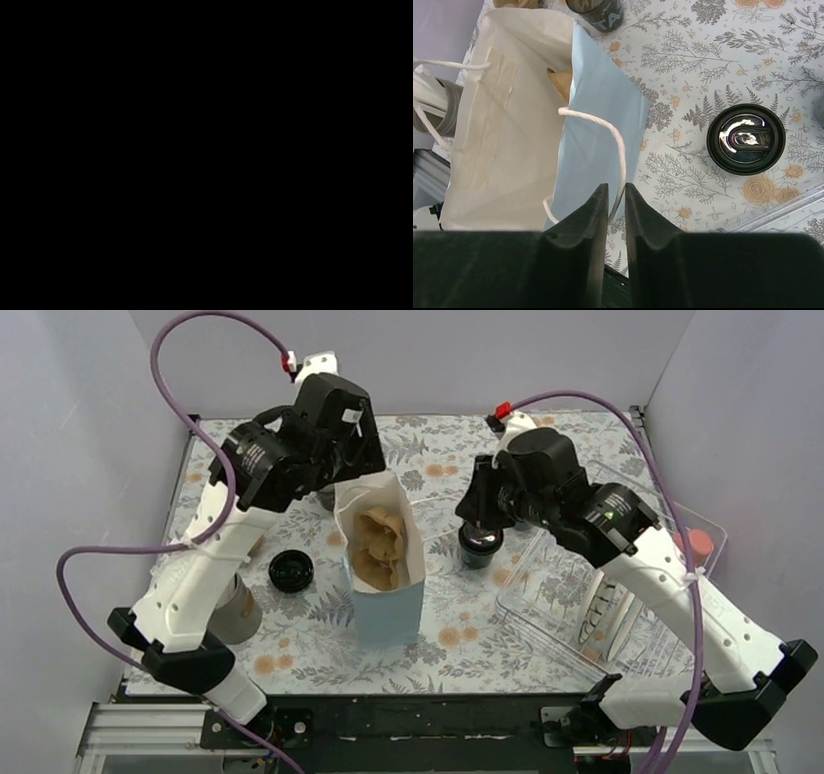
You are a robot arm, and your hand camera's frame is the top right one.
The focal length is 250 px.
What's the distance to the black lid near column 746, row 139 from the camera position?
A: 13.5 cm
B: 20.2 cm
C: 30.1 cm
C
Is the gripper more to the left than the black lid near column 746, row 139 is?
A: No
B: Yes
B
